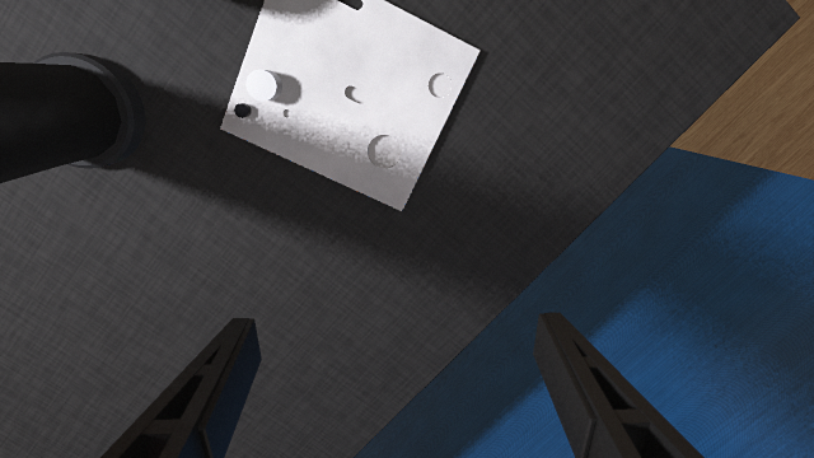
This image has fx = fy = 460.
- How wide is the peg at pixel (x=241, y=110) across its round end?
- 11 millimetres
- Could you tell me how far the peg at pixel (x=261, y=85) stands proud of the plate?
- 18 millimetres
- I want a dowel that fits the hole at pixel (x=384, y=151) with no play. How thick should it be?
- 29 millimetres
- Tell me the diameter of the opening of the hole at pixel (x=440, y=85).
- 19 millimetres
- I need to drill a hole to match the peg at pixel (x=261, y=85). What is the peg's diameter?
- 23 millimetres
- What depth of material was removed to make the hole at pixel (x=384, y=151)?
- 6 millimetres
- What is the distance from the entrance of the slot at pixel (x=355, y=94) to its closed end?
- 6 millimetres
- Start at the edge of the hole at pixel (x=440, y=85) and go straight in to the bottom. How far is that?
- 4 millimetres
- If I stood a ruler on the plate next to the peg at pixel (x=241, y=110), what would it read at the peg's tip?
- 7 millimetres
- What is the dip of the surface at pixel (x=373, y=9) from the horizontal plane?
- 0°
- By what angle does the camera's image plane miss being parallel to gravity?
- 72°
